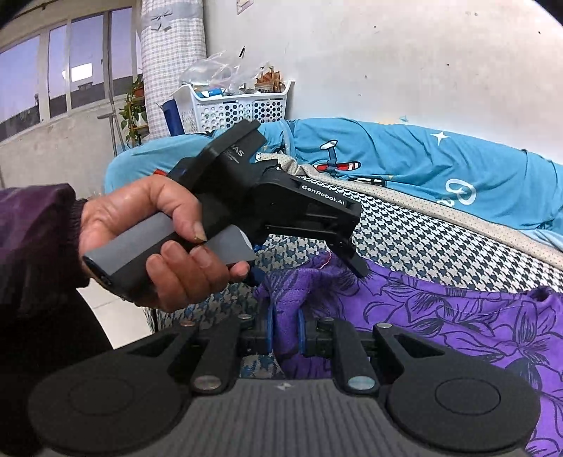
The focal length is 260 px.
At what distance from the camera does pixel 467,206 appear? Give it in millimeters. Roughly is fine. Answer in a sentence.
It's 437 millimetres away.
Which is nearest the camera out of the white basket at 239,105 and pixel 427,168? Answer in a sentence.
Pixel 427,168 is closest.
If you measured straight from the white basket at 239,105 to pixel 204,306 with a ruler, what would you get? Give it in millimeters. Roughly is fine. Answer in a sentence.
They're about 739 millimetres apart.
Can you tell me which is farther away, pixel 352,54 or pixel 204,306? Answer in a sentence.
I'd go with pixel 352,54.
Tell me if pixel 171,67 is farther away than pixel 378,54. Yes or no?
yes
